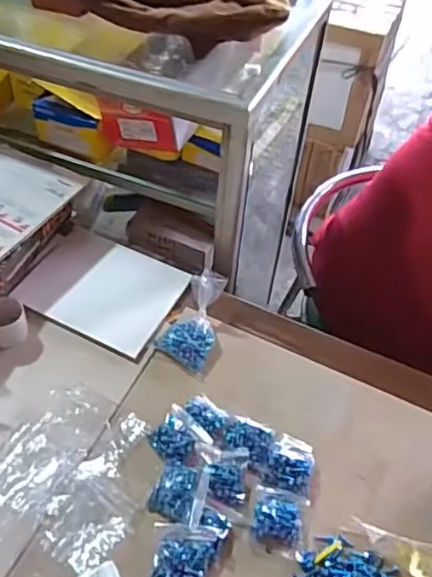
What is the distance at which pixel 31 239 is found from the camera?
95.3cm

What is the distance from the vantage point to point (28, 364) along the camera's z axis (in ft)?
2.988

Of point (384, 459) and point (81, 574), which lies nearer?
point (81, 574)

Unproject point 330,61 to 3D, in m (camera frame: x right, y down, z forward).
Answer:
(0.359, -0.713, 1.822)

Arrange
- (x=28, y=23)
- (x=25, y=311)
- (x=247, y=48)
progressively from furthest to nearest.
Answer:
(x=247, y=48) → (x=28, y=23) → (x=25, y=311)

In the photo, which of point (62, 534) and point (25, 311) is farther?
point (25, 311)

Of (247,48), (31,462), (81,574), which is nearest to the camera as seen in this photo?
(81,574)

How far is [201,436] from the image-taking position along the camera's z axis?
0.837 m

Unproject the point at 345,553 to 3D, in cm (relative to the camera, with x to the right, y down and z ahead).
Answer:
(15.8, 32.4, 76.3)

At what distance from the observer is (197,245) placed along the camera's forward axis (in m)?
1.201

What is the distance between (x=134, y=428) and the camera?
84.8 cm

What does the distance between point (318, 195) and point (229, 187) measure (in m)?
0.349

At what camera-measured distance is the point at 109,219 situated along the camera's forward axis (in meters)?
1.356

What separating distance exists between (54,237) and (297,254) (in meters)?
0.469

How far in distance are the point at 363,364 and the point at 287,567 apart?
36.1 cm

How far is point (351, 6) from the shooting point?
1.830m

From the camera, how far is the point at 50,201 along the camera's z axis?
986 mm

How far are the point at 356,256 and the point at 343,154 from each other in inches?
36.51

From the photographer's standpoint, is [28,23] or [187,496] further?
[28,23]

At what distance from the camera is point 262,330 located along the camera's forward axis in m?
1.000

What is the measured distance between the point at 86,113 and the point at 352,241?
0.587m

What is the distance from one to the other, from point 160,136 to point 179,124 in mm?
40

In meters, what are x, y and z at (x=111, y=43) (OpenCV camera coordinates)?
(-0.200, -0.469, 1.089)
